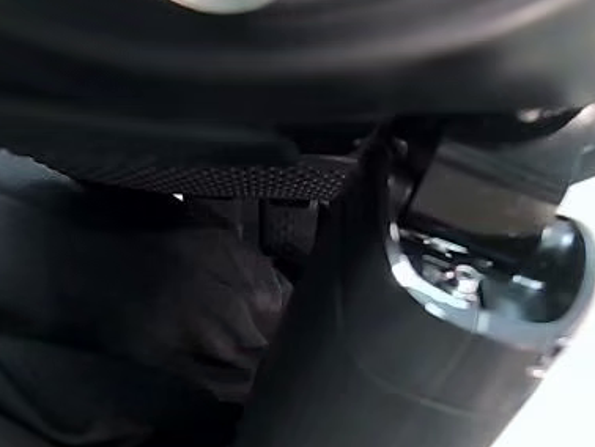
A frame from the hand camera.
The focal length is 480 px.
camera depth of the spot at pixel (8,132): 71 mm
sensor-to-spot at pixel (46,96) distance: 64 mm
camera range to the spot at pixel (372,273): 74 mm
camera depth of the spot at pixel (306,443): 86 mm
